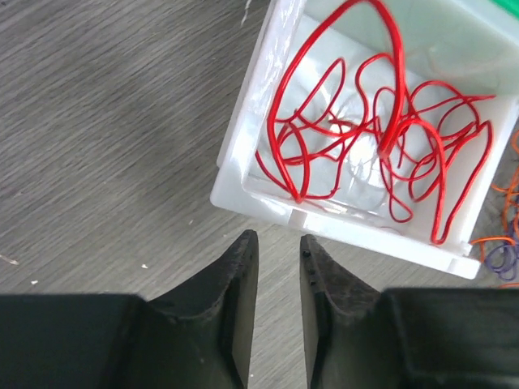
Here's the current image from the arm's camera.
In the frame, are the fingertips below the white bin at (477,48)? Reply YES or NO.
YES.

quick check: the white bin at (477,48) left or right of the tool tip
Right.

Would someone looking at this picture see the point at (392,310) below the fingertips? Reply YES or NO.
YES.

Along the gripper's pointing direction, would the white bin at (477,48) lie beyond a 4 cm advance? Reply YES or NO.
YES.

